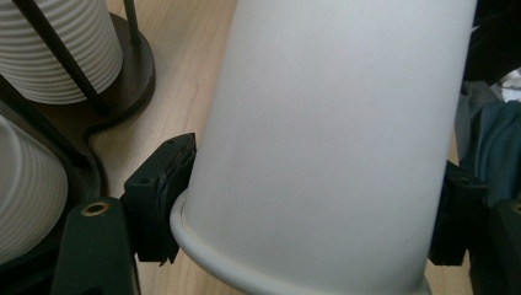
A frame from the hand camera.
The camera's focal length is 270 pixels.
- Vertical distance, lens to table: 19.1 centimetres
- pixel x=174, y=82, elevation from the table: 0.0 centimetres
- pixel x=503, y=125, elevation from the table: 1.8 centimetres
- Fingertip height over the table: 9.0 centimetres
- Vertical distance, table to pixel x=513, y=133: 2.5 centimetres
